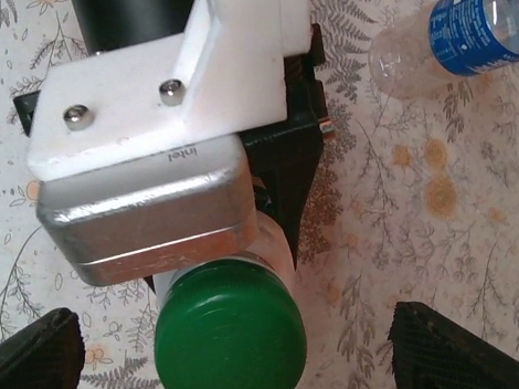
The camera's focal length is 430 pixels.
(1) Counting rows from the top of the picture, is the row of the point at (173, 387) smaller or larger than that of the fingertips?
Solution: larger
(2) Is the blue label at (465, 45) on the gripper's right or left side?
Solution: right
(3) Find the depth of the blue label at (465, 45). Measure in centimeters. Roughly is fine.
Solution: 29 cm
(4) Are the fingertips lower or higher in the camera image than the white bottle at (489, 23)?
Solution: lower
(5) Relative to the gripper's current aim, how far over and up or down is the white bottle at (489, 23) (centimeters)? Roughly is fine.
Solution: 16 cm right, 4 cm up
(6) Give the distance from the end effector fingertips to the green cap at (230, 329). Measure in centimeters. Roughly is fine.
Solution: 1 cm
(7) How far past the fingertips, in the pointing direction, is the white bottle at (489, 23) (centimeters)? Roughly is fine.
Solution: 22 cm
